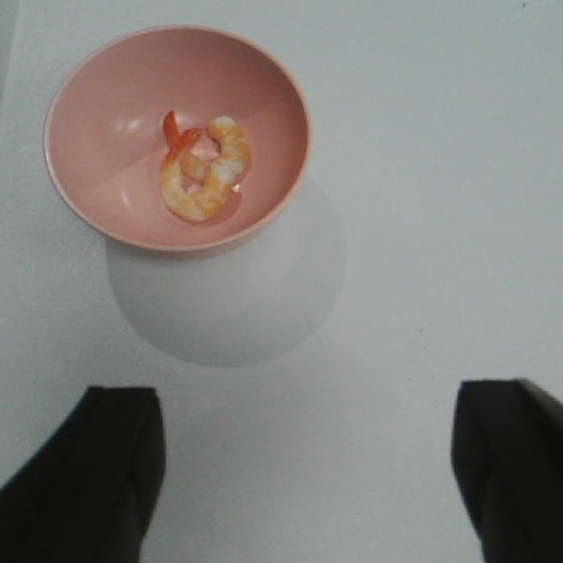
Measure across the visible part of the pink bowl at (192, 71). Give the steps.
Physical size ≈ 13.2 cm
Opposite edges: (47, 115), (306, 162)
Apparent size = sqrt((306 - 47)^2 + (162 - 115)^2) = 263 px
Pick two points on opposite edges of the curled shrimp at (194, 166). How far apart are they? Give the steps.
Physical size ≈ 4.7 cm
Opposite edges: (162, 165), (244, 169)
Apparent size = sqrt((244 - 162)^2 + (169 - 165)^2) = 82 px
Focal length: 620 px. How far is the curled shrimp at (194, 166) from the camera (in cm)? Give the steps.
Distance from the camera = focal length * physical size / apparent size = 620 * 4.7 / 82 = 35.5 cm
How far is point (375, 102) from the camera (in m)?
0.406
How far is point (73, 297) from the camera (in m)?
0.344
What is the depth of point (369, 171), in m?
0.386
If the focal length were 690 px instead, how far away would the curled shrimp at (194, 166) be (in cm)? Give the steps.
Distance from the camera = focal length * physical size / apparent size = 690 * 4.7 / 82 = 39.5 cm
